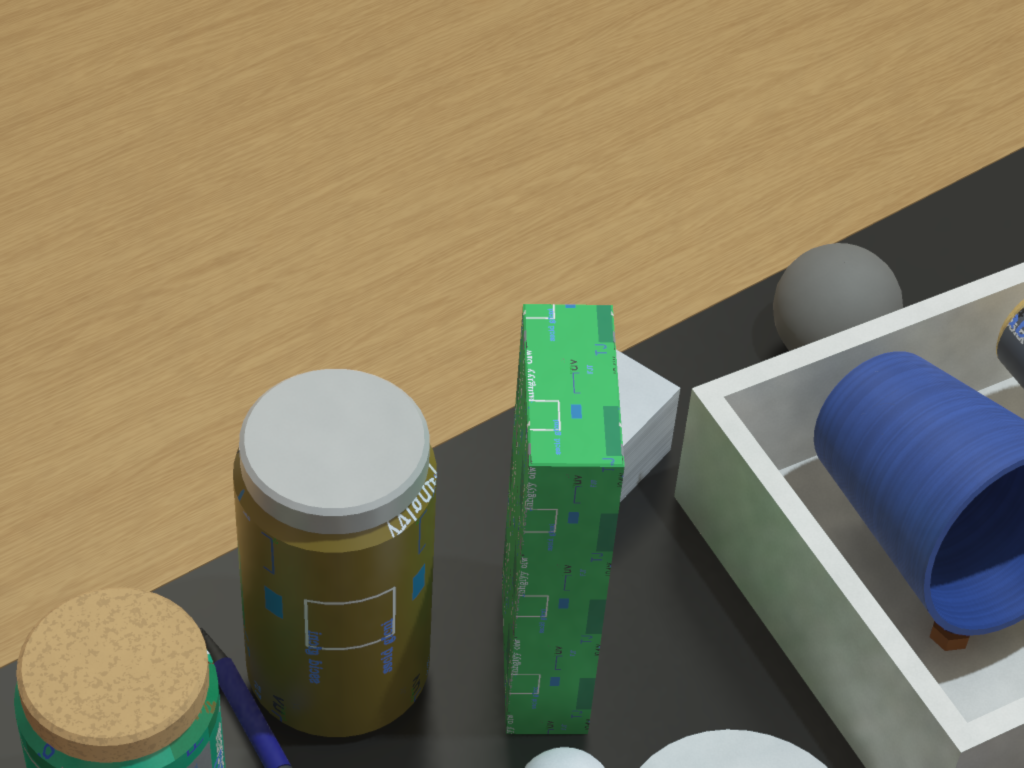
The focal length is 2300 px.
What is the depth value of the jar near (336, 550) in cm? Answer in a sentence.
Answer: The depth at the jar near (336, 550) is 84.3 cm.
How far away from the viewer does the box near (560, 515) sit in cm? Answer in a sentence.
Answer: In this image, the depth of the box near (560, 515) is roughly 83.8 cm.
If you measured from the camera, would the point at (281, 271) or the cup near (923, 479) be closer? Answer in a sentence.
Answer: Of the two, the point at (281, 271) and the cup near (923, 479), the one nearest the camera is the cup near (923, 479).
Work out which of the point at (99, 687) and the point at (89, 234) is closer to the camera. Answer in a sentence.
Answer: Out of the point at (99, 687) and the point at (89, 234), closest to the camera is the point at (99, 687).
